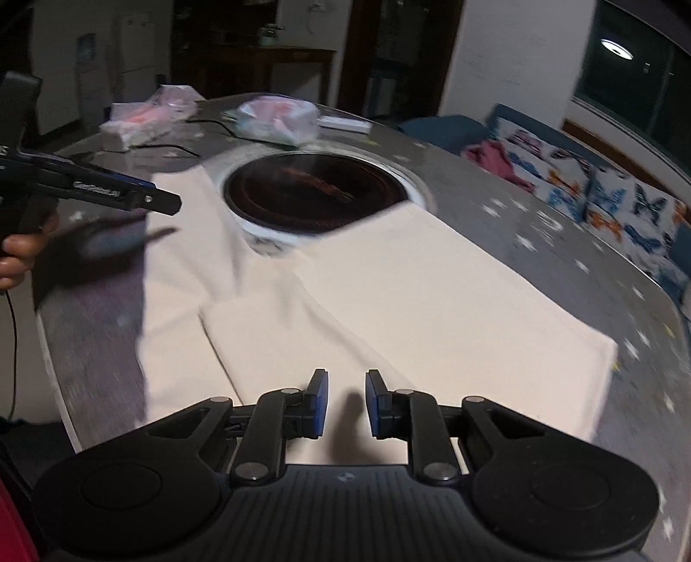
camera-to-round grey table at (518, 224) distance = 39.5 cm
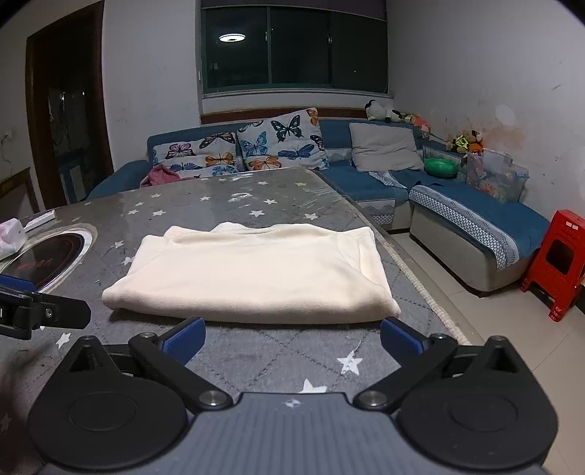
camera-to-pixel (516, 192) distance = 130.3 cm
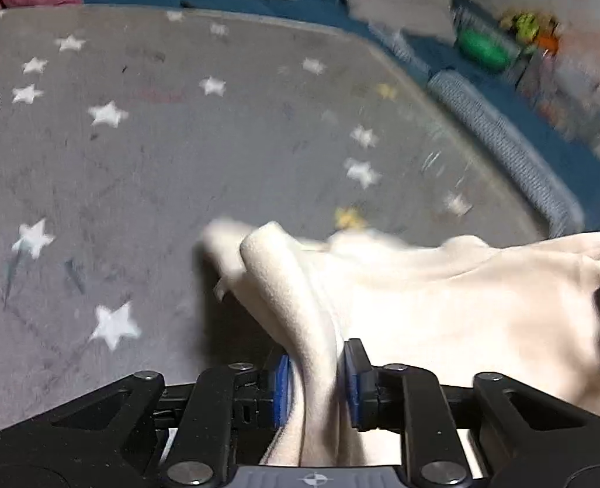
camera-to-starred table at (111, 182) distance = 24.0 cm
